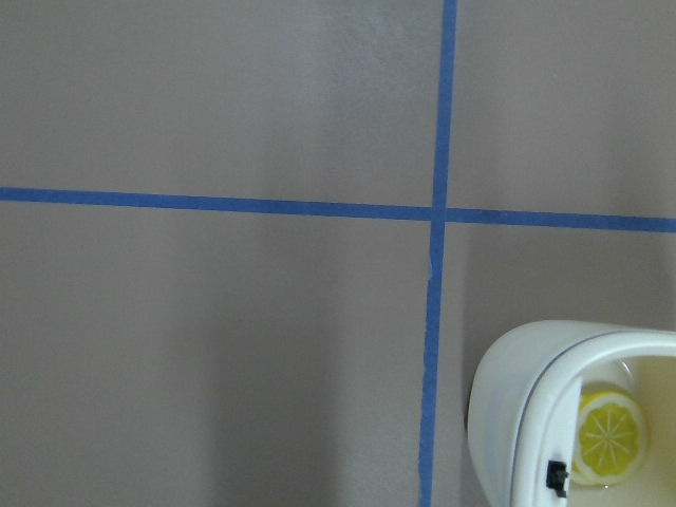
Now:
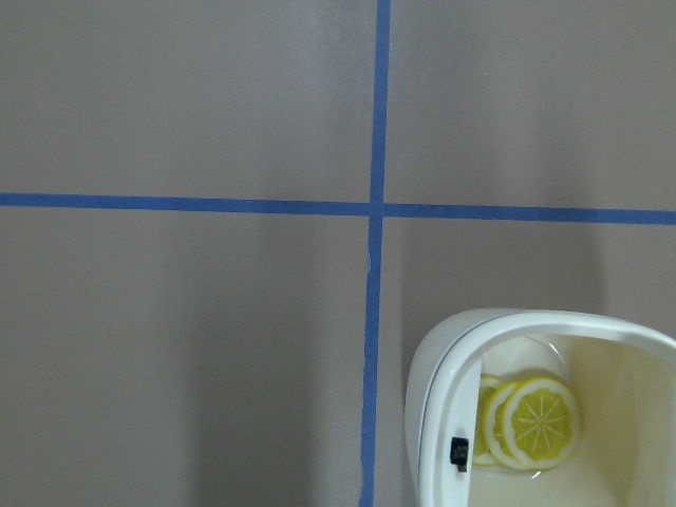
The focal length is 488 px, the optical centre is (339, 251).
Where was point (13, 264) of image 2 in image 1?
[65, 262]
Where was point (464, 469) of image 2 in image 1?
[562, 494]
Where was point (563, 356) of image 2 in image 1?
[632, 371]
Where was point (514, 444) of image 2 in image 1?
[581, 459]
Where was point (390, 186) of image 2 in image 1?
[454, 190]
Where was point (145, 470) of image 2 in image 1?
[198, 475]
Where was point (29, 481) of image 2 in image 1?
[79, 483]
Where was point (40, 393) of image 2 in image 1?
[92, 394]
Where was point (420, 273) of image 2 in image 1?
[483, 280]
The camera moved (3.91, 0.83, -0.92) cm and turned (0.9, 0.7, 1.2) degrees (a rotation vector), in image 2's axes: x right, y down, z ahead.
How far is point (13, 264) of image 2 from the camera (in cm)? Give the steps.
Same point in image 1: (65, 262)
Lens distortion: small
With the camera's turn undone = (65, 262) rotated by (-0.9, -0.7, -1.2) degrees = (57, 276)
Shift in x = 57 - 13 = 44 px
Pixels from centre = 57 - 339 = -282 px
Depth = (focal length * move right - pixels from centre * move ahead) / shift = (488 * 3.91 - (-282) * (-0.92)) / 44 = (1908.08 - 259.44) / 44 = 1648.64 / 44 = 37.5 cm
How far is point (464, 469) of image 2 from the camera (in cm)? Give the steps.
Same point in image 1: (562, 494)
Lens distortion: small
With the camera's turn undone = (562, 494) rotated by (-0.9, -0.7, -1.2) degrees = (562, 498)
Shift in x = 562 - 464 = 98 px
Pixels from centre = 562 - 339 = 223 px
Depth = (focal length * move right - pixels from centre * move ahead) / shift = (488 * 3.91 - 223 * (-0.92)) / 98 = (1908.08 - (-205.16)) / 98 = 2113.24 / 98 = 21.6 cm
